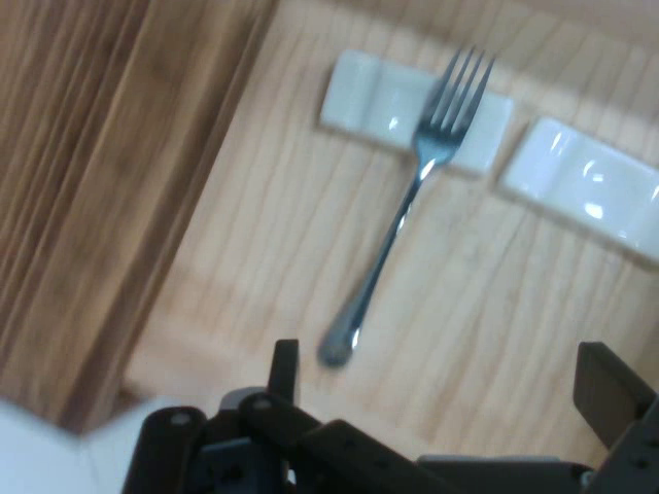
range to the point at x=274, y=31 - 393 millimeters
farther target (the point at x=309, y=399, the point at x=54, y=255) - The point at x=309, y=399
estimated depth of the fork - 373 millimeters
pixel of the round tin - Not in this picture
